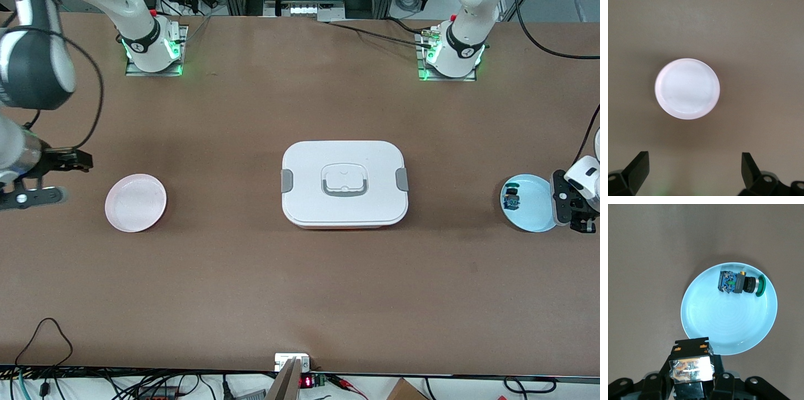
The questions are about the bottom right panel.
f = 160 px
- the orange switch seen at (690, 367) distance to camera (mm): 140
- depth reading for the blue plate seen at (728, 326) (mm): 324
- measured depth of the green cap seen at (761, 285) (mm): 275
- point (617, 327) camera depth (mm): 303
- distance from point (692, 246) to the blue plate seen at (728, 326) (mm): 169
